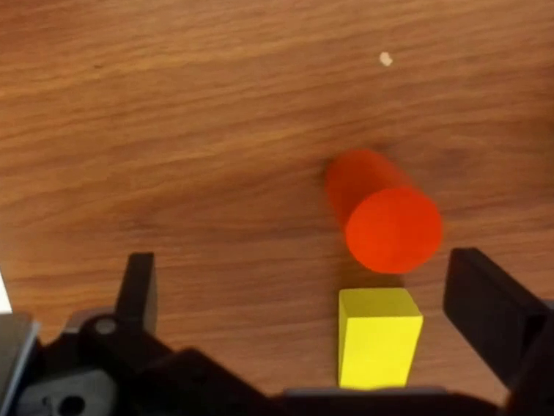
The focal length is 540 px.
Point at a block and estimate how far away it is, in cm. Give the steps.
Position in the image: (379, 315)
Opposite edges: (339, 338), (418, 338)
Apparent size = 418 - 339 = 79 px
Actual size ≈ 3.2 cm
Depth = focal length · actual size / apparent size = 540 · 3.2 / 79 = 21.9 cm
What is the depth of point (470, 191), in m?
0.23
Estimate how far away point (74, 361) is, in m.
0.11
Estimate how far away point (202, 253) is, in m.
0.25
